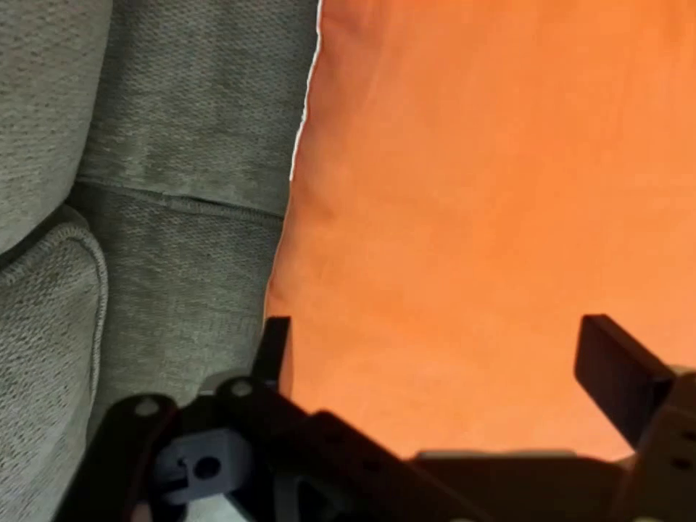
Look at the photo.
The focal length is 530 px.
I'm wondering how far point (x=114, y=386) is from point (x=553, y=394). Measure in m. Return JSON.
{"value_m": 0.35}

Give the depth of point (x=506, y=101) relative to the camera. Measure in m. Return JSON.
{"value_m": 0.23}

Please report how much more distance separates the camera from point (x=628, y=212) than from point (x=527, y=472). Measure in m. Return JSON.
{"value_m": 0.17}

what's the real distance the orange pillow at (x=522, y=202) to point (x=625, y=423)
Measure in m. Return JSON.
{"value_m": 0.14}

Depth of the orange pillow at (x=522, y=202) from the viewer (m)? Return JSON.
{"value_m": 0.25}

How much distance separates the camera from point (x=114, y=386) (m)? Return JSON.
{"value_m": 0.45}

